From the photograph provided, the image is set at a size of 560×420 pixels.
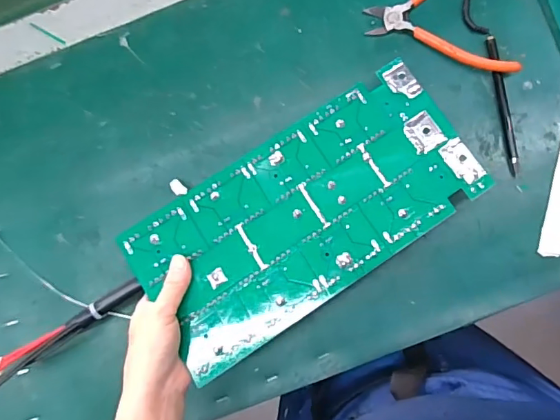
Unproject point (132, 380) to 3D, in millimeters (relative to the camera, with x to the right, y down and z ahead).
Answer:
(-103, 119, 361)

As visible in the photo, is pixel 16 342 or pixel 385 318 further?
pixel 16 342

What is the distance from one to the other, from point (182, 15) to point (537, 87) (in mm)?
354

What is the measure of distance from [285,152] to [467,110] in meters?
0.18

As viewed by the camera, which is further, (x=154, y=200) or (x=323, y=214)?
(x=154, y=200)

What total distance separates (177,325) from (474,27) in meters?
0.37

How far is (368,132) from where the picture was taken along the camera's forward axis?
394mm

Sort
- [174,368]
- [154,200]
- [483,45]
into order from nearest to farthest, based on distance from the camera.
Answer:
[174,368], [483,45], [154,200]

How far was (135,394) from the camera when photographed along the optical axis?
358 millimetres

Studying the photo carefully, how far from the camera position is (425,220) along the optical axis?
376 millimetres

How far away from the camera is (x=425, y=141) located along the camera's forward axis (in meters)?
0.38

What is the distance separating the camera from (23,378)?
0.49 meters

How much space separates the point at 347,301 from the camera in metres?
0.44

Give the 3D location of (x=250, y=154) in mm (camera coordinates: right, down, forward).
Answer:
(-24, -48, 407)

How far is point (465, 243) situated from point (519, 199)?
6.6 centimetres

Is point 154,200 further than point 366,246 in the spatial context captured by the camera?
Yes

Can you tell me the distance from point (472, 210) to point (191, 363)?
274mm

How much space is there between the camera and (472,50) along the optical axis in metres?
0.42

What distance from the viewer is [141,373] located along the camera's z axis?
1.179 feet

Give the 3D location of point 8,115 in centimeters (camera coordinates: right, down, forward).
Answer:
(-27.3, -9.8, 51.1)

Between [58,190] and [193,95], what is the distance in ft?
0.53

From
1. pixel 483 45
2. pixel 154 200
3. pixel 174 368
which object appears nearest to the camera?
pixel 174 368

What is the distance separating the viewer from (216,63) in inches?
18.35
